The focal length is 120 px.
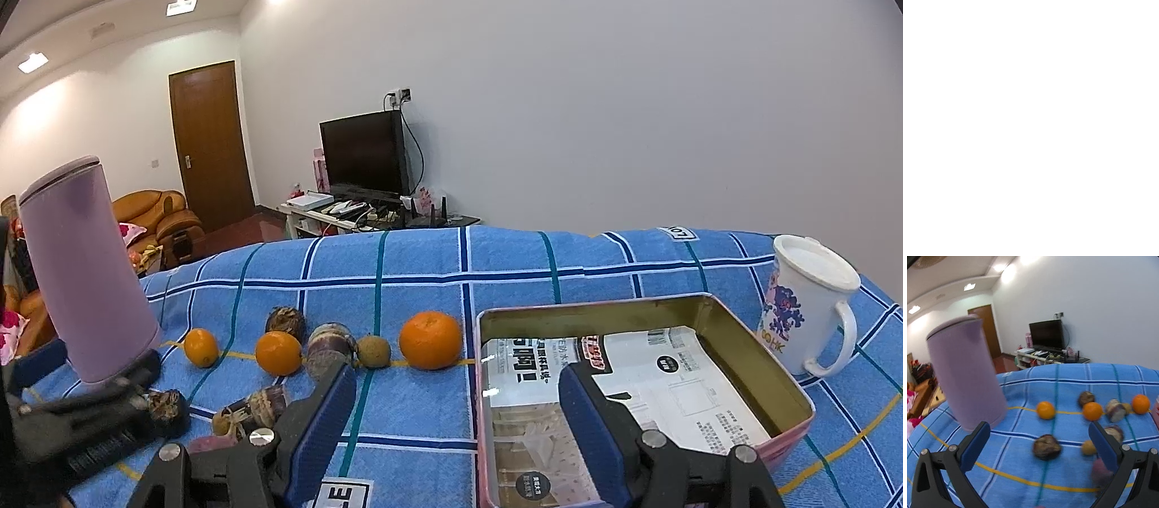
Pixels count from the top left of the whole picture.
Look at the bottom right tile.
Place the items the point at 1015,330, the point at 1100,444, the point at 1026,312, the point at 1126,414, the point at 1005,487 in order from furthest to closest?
the point at 1015,330 → the point at 1026,312 → the point at 1126,414 → the point at 1005,487 → the point at 1100,444

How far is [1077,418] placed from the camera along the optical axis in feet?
0.717

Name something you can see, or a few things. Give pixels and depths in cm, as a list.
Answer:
- blue checked cloth [1023,392]: 30.6 cm
- tall lilac bottle [965,376]: 18.3 cm

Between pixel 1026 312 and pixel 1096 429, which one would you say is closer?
pixel 1096 429

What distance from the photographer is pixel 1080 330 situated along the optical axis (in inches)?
54.45

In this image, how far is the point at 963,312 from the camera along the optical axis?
308.3 centimetres

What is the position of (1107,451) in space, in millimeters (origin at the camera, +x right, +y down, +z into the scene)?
(54, 49, 62)

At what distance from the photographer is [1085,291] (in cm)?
104.1

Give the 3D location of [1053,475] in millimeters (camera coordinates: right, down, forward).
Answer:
(27, 130, 126)

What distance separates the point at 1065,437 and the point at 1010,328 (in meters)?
3.370

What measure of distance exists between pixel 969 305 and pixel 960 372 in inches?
177.43

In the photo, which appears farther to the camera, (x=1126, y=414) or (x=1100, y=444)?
(x=1126, y=414)

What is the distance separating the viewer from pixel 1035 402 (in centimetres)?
28.1

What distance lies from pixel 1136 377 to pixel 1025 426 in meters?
0.303

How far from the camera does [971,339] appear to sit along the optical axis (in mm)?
174

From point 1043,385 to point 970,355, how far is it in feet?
0.592

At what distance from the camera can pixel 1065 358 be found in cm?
144.5

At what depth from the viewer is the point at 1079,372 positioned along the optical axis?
284mm
